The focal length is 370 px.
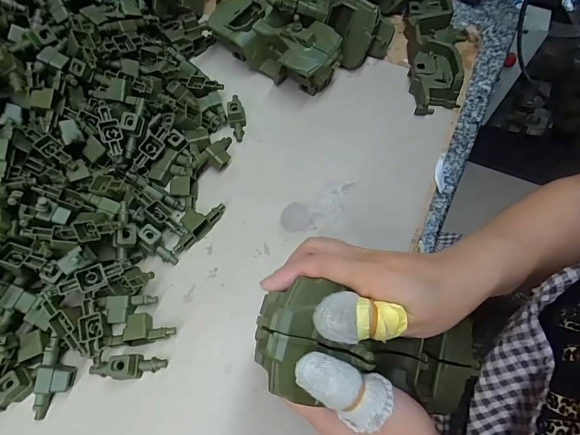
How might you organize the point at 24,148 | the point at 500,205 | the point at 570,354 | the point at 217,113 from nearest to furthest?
the point at 570,354 < the point at 24,148 < the point at 217,113 < the point at 500,205

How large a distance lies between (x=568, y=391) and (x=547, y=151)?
1120 mm

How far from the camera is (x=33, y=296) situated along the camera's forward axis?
0.343 meters

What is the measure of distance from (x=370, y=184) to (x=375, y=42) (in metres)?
0.199

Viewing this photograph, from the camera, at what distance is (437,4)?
50.7 cm

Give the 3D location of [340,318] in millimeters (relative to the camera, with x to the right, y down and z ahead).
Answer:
(29, 59, 214)

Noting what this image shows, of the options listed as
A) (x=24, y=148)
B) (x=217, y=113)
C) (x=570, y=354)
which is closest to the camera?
(x=570, y=354)

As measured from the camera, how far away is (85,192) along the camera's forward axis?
0.369 m

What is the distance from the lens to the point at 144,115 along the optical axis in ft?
1.312

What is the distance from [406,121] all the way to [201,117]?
253 millimetres

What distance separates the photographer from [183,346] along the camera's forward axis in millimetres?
341

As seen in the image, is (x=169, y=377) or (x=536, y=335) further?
(x=169, y=377)

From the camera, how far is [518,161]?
116.6 centimetres

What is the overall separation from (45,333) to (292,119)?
345 mm

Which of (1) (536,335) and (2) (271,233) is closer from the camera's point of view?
(1) (536,335)

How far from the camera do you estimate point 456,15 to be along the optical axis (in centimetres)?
54.1

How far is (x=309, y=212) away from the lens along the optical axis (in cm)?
40.0

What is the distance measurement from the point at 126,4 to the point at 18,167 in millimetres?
246

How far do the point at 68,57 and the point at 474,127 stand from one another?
1.565 ft

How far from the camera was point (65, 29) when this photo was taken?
1.364 ft

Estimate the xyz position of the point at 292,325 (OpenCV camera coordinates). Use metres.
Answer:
(0.001, 0.068, 0.229)

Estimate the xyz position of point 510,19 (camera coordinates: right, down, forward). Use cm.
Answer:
(32.2, -29.0, 53.6)
